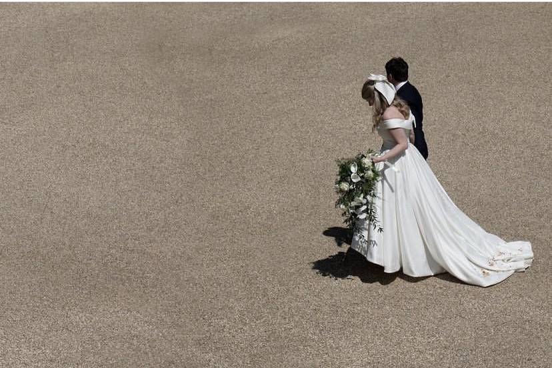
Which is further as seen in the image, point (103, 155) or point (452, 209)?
point (103, 155)

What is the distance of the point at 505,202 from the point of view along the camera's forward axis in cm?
2116

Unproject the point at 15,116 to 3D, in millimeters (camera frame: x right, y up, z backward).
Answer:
(-4243, 1100, -26109)

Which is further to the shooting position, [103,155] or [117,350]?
[103,155]

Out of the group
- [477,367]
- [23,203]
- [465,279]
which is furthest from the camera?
[23,203]

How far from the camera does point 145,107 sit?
26437 mm

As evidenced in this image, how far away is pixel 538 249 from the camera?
1897cm

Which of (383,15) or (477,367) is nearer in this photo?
(477,367)

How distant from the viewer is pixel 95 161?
78.2 feet

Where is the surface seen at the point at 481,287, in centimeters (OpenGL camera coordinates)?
(224, -113, -1758)

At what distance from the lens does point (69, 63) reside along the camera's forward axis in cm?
2877

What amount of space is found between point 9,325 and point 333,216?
560 cm

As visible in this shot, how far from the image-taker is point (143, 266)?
18906 millimetres

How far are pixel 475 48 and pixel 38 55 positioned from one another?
790cm

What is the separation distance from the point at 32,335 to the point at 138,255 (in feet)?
10.7

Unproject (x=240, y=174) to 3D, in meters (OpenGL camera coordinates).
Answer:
(-0.51, 0.14, -22.97)

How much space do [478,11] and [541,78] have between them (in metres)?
4.11

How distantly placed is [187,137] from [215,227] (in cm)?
462

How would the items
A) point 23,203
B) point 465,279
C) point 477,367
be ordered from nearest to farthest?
point 477,367 → point 465,279 → point 23,203

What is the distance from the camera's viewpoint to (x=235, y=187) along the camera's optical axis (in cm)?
2234

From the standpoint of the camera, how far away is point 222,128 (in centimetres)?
2533

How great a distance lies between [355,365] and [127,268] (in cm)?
446

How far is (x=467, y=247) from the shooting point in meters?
18.0
